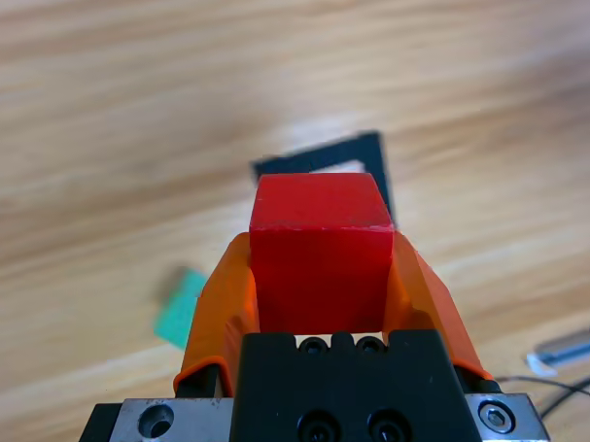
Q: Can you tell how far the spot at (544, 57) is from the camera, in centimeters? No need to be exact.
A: Roughly 30 centimeters from the viewpoint.
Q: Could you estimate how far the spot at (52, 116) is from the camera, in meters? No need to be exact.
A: I'd estimate 0.26 meters.
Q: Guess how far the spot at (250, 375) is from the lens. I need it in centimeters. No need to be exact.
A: About 7 centimeters from the camera.
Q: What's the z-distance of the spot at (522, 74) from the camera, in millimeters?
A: That's 298 millimeters.
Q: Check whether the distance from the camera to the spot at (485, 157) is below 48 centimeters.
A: Yes.
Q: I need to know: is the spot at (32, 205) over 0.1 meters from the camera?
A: Yes.
